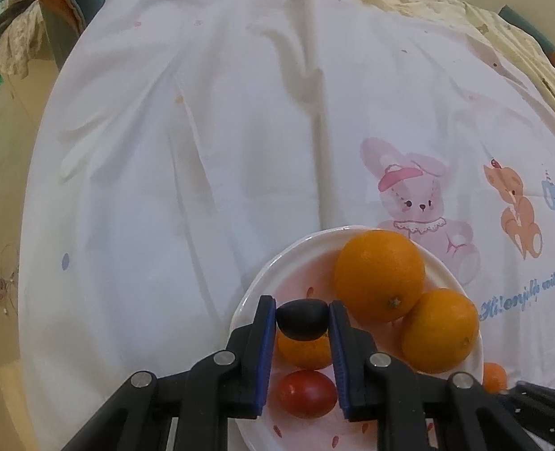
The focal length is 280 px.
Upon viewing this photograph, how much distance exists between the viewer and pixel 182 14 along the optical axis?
0.886 feet

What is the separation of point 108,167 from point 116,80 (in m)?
0.105

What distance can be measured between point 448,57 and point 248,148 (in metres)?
0.472

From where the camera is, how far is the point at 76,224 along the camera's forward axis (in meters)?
0.140

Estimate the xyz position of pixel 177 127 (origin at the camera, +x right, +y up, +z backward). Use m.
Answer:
(-0.085, 0.082, -0.211)

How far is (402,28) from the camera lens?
41.2cm

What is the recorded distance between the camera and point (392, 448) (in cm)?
4.2

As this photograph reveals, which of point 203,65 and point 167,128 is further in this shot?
point 203,65

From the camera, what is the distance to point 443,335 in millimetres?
142

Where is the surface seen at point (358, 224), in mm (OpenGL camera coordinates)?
(65, 1, -214)

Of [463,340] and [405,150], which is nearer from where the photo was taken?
[463,340]

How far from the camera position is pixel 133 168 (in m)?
0.184

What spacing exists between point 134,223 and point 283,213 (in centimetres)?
10.7

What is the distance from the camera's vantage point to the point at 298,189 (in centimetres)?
21.3

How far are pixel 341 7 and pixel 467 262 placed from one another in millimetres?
467

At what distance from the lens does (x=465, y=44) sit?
0.454 m

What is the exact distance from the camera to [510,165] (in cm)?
27.8

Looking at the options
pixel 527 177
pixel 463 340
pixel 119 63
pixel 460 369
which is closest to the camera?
pixel 463 340

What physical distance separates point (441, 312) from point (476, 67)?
57.2 cm

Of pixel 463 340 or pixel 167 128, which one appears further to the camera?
pixel 167 128

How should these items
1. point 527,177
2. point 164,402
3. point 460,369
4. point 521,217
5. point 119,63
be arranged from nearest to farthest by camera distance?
1. point 164,402
2. point 460,369
3. point 119,63
4. point 521,217
5. point 527,177

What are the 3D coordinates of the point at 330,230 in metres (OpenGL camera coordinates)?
(0.036, -0.003, -0.188)

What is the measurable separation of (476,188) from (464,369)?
0.196 metres
